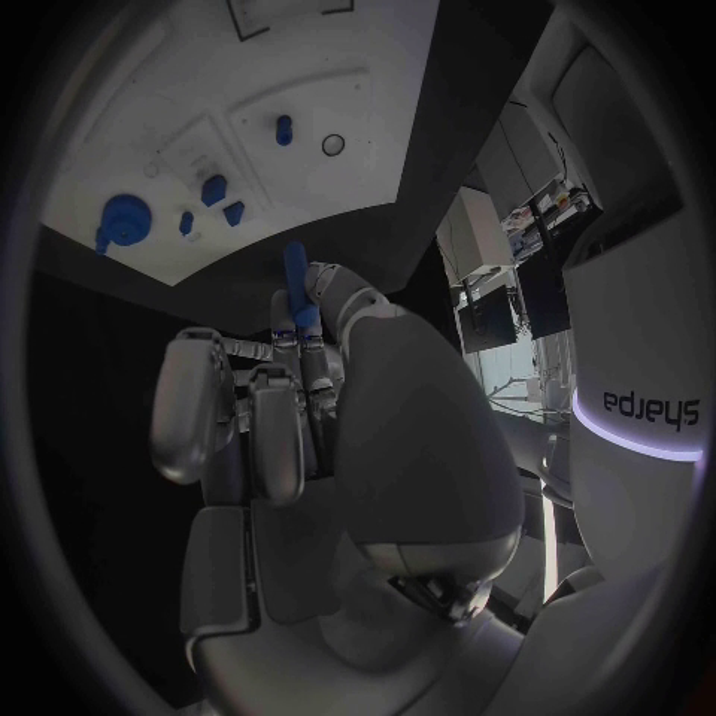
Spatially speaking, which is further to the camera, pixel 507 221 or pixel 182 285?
pixel 507 221

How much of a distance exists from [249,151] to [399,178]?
0.584 feet

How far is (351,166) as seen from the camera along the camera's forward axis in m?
0.182

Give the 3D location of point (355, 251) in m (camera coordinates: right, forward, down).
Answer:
(0.005, 0.369, -0.165)

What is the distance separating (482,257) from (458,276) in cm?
25.9

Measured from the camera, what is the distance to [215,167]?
126mm

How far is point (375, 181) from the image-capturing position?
212mm

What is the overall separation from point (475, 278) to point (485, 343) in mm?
467

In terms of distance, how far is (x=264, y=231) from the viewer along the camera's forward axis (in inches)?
9.55

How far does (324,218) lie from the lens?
259mm

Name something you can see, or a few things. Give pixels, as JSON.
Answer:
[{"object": "white task board", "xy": [358, 76]}, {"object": "short blue peg", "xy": [297, 275]}]

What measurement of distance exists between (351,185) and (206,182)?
0.163 m

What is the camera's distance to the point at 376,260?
1.406 ft

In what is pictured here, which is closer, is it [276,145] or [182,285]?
[276,145]

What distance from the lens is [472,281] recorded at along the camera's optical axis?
5.211ft

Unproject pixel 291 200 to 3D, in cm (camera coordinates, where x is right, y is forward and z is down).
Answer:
(-7.4, 20.7, -15.1)

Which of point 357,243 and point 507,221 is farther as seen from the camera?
point 507,221

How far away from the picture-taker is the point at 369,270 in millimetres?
468
